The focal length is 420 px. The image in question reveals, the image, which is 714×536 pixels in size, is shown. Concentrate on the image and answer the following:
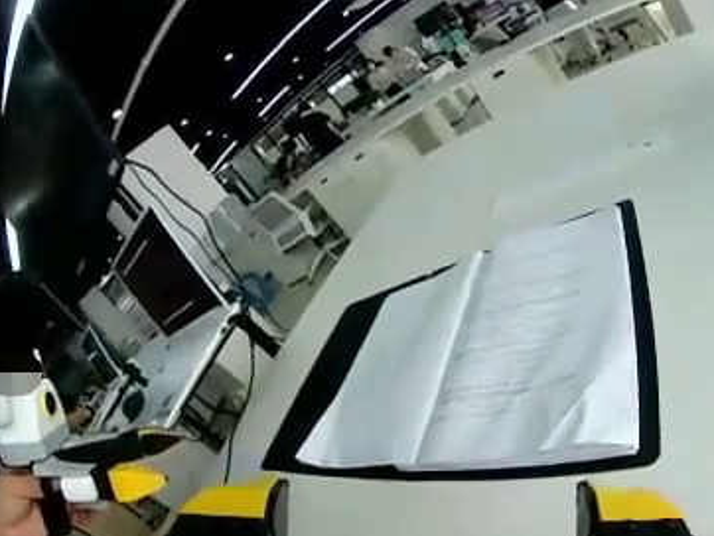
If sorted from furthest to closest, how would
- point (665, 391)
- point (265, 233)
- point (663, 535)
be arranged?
point (265, 233)
point (665, 391)
point (663, 535)

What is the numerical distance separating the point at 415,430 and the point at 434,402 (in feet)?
0.10

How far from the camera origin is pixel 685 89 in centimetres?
49.2

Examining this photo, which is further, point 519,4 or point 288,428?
point 519,4

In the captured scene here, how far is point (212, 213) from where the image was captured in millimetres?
4061

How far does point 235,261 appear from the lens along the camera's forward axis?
417.4 cm

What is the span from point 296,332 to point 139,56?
3.63 metres

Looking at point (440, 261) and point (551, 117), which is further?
point (551, 117)

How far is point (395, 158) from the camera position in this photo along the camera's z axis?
284.6 centimetres

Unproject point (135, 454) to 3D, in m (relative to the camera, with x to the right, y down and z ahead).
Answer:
(-0.224, 0.171, 0.336)

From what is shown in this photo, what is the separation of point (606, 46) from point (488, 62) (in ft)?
6.89

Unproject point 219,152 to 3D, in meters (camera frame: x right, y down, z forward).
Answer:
(-1.881, -1.565, 5.297)

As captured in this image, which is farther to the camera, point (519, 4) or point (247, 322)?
point (519, 4)

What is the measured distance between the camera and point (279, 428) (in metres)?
0.56

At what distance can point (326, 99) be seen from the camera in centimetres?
523.9

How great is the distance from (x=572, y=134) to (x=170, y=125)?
5.20 m

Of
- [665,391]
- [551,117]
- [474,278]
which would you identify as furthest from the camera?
[551,117]

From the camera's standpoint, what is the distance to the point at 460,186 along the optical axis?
2.672ft

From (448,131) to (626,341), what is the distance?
354.4cm

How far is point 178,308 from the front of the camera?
2.663 feet

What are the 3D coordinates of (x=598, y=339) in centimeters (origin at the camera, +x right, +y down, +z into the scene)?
(18.7, 5.4, 28.2)

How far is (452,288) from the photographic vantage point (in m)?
0.50

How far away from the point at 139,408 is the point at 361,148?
239.4 cm
